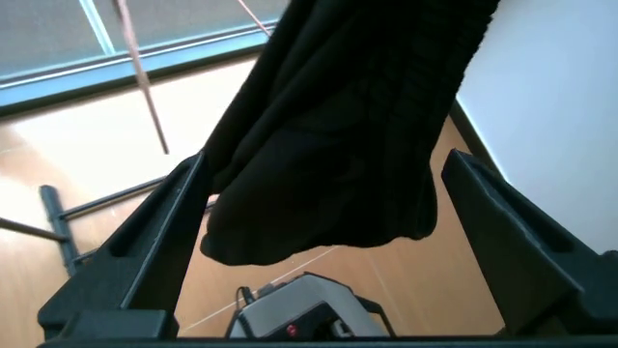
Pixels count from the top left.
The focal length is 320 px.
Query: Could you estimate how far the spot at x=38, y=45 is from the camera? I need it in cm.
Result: Somewhere near 102.2 centimetres.
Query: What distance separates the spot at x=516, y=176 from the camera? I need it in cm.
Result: Estimated at 149.4 centimetres.
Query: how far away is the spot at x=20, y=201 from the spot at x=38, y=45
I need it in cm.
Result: Around 51.5 centimetres, point to point.
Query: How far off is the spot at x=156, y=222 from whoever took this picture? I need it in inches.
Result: About 6.3 inches.
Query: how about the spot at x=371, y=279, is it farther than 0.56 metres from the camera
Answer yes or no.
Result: yes
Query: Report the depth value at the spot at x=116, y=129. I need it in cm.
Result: About 119.9 centimetres.
